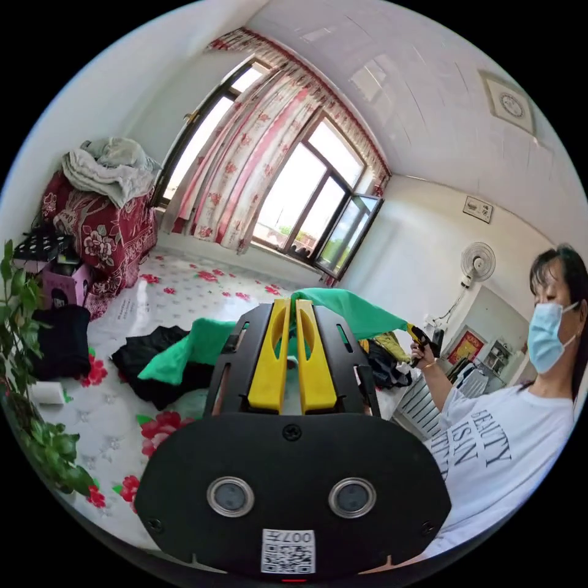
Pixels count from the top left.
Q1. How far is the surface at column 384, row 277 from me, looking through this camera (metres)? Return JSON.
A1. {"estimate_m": 2.561}

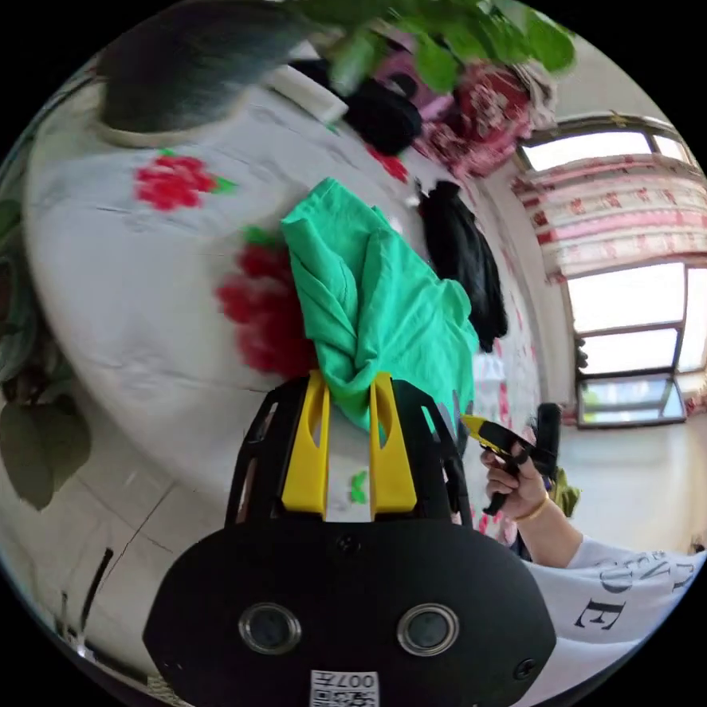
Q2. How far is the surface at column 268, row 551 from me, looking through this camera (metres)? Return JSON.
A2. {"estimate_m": 0.039}

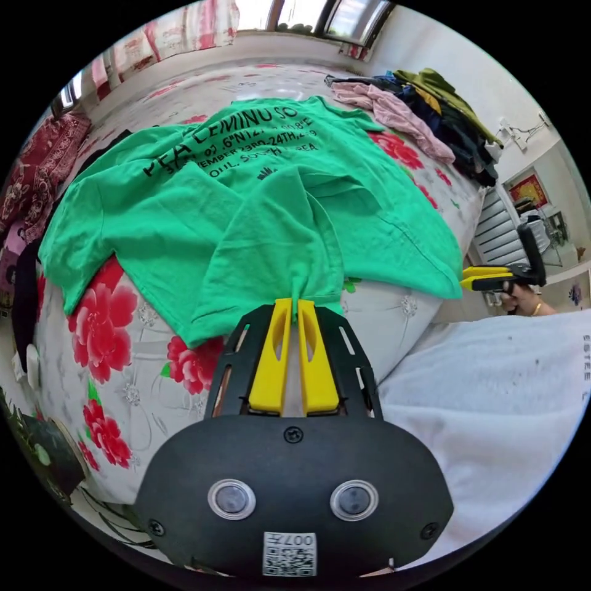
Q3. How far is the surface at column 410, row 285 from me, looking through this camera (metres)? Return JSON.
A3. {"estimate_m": 0.234}

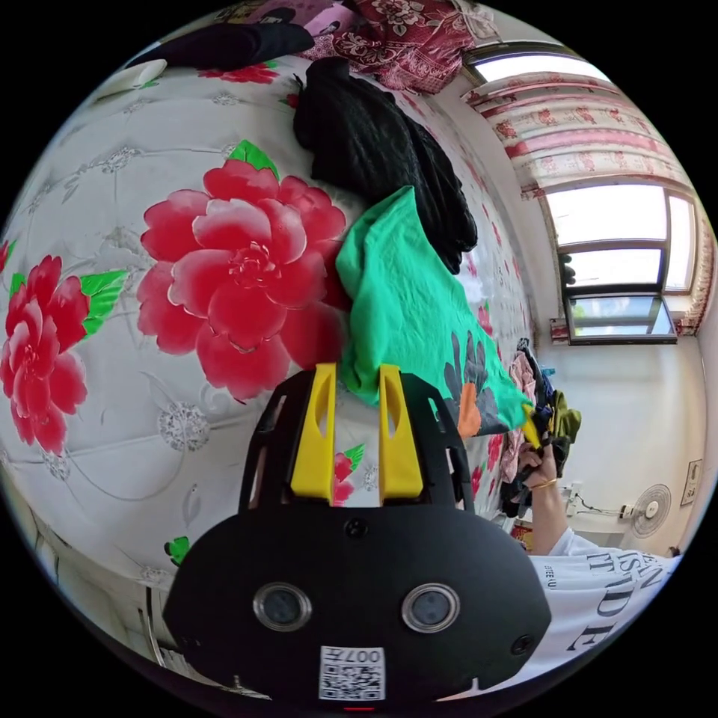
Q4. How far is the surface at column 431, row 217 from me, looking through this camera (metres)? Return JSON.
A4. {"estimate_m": 0.235}

